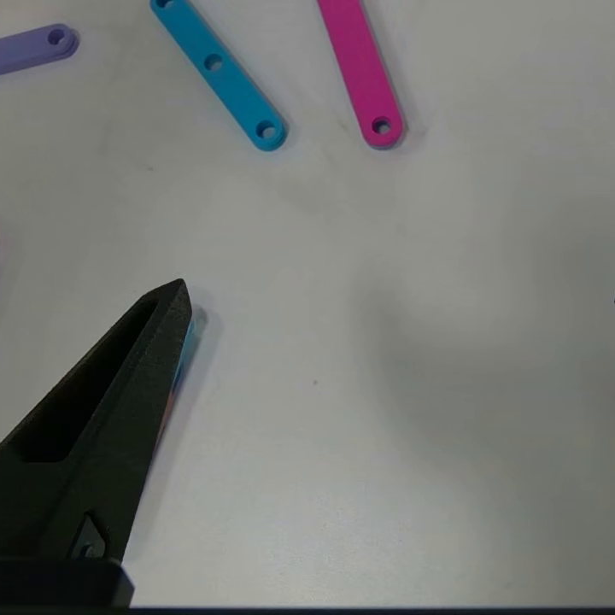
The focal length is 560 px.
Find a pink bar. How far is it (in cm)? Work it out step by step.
Pixel: (360, 72)
Edges: (343, 77), (384, 64)
Size in pixels = sqrt((384 - 343)^2 + (77 - 64)^2) = 43 px
Physical size ≈ 2.1 cm
Distance = focal length * physical size / size in pixels = 560 * 2.1 / 43 = 27.3 cm
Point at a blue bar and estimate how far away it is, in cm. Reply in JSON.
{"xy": [219, 72], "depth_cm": 28.4}
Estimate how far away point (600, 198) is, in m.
0.25
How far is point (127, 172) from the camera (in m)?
0.29
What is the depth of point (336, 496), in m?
0.24
